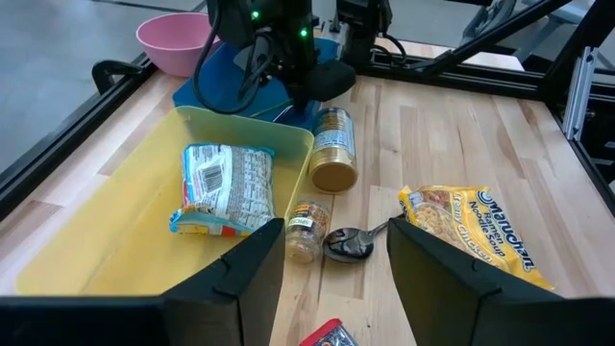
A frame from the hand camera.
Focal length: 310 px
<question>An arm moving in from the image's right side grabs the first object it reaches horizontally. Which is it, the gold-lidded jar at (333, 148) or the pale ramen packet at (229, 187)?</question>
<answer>The gold-lidded jar</answer>
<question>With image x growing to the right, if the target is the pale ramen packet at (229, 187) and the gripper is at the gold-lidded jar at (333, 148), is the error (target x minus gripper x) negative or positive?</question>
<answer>Negative</answer>
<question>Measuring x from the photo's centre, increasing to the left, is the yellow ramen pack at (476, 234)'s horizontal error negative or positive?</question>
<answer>Negative</answer>
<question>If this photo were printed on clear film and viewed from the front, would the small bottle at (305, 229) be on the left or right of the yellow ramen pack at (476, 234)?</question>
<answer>Left</answer>
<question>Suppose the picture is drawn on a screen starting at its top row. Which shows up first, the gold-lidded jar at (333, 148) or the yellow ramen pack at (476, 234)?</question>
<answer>The gold-lidded jar</answer>
